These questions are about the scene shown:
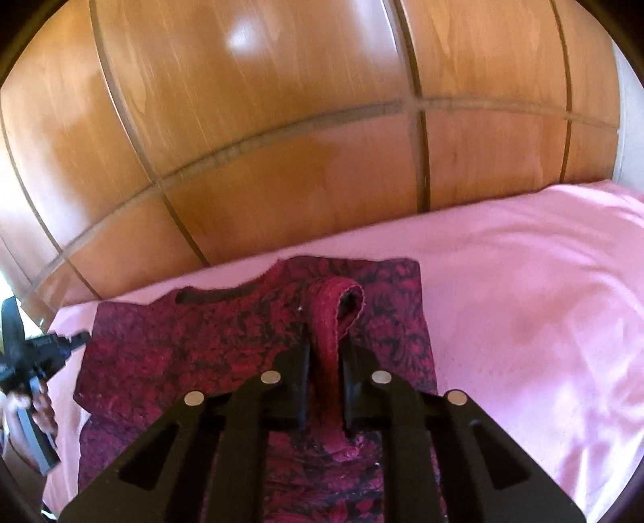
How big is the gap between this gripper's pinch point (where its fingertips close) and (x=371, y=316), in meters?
0.064

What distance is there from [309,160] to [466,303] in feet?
0.894

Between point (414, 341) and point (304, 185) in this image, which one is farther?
point (304, 185)

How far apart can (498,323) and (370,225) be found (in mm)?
243

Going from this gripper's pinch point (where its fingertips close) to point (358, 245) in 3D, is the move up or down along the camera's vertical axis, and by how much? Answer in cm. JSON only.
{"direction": "up", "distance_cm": 7.0}

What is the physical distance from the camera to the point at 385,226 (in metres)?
0.361

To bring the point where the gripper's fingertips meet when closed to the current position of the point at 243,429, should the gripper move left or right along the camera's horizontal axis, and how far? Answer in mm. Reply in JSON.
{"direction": "left", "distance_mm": 22}

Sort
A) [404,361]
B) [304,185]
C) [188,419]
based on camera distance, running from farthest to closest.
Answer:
[304,185]
[404,361]
[188,419]

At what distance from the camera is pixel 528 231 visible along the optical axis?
0.853 feet

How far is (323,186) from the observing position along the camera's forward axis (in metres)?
0.355

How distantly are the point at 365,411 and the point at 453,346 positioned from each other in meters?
0.161

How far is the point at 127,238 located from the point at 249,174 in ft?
0.951

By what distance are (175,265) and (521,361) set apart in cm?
53.3

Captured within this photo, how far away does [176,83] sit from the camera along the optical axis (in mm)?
217

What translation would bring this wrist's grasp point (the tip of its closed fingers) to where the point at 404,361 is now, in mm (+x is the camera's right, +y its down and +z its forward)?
(56, 26, 25)

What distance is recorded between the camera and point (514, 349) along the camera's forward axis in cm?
16.2

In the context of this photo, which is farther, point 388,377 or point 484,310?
point 484,310

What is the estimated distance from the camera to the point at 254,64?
0.221 meters

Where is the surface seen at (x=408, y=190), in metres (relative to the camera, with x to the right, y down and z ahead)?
(0.140, -0.127, 0.365)

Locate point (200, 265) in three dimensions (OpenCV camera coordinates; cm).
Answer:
(-22.4, -0.8, 41.9)

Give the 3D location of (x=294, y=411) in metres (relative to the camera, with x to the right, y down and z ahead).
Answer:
(-0.008, 0.044, 0.067)

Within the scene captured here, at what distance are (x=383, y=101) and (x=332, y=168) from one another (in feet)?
0.411

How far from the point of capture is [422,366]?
15.2cm

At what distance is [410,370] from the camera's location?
150 mm

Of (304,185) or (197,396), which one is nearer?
(197,396)

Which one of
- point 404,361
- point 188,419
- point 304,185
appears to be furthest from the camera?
point 304,185

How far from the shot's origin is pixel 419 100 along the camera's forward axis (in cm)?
26.9
